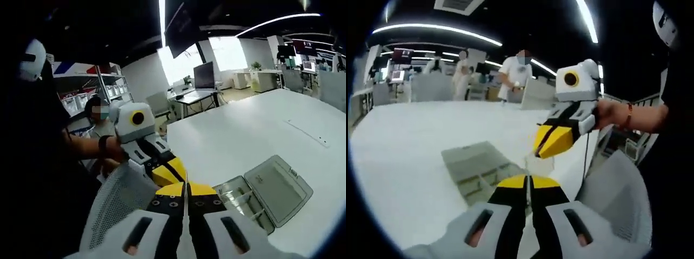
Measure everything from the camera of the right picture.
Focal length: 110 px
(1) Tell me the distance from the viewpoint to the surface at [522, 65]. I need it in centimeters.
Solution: Around 156.6 cm.
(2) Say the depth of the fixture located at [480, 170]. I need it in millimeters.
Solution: The camera is 248 mm from the fixture located at [480, 170].
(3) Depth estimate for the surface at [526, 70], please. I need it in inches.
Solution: That's 63.8 in.
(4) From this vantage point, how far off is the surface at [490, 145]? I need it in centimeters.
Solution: Close to 35.8 cm.
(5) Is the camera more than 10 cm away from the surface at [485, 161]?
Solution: Yep.
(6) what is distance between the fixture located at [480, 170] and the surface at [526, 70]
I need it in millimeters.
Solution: Roughly 1683 mm.
